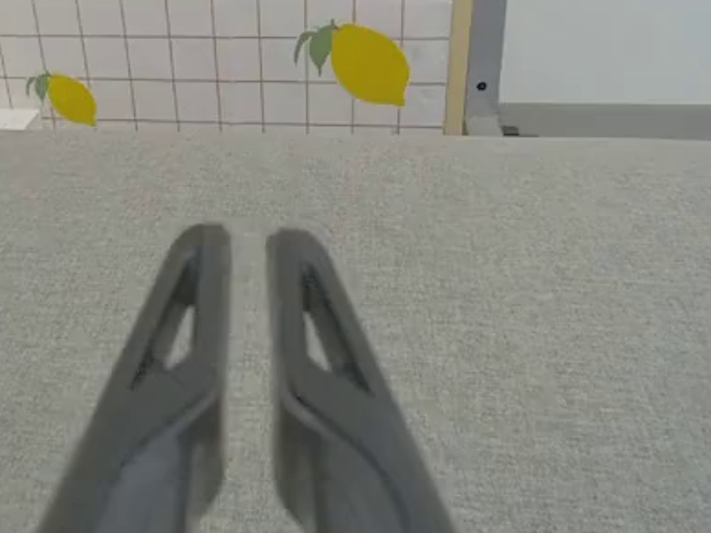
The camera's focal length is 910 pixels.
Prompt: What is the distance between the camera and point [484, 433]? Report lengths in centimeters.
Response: 28.6

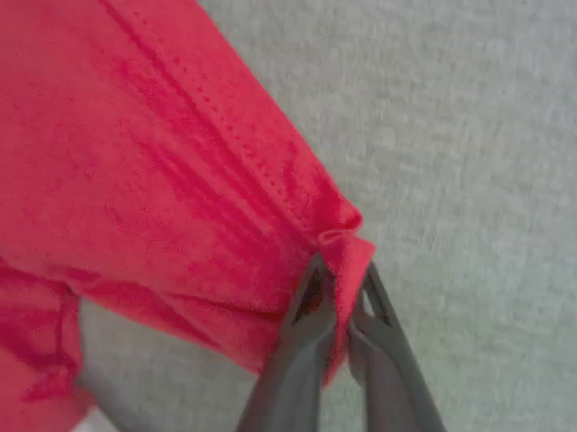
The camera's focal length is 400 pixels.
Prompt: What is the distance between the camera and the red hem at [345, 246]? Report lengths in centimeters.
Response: 9.2

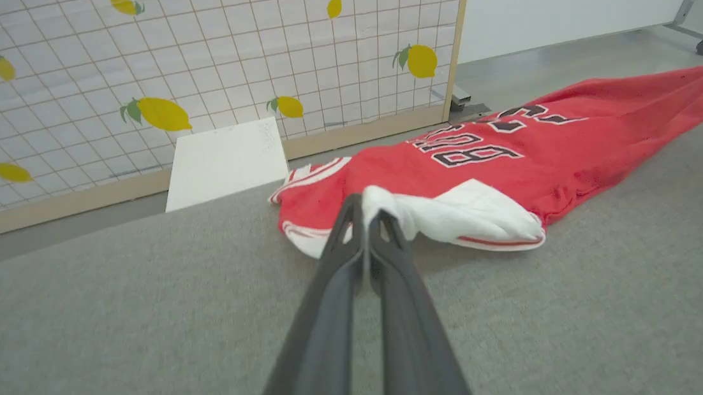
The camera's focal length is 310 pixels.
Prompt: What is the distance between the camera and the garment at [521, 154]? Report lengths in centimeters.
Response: 25.2

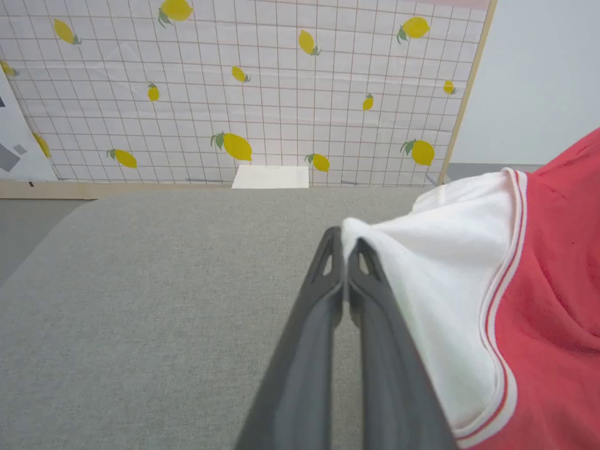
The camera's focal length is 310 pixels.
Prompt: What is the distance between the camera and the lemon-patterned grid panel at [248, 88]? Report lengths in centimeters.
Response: 85.0

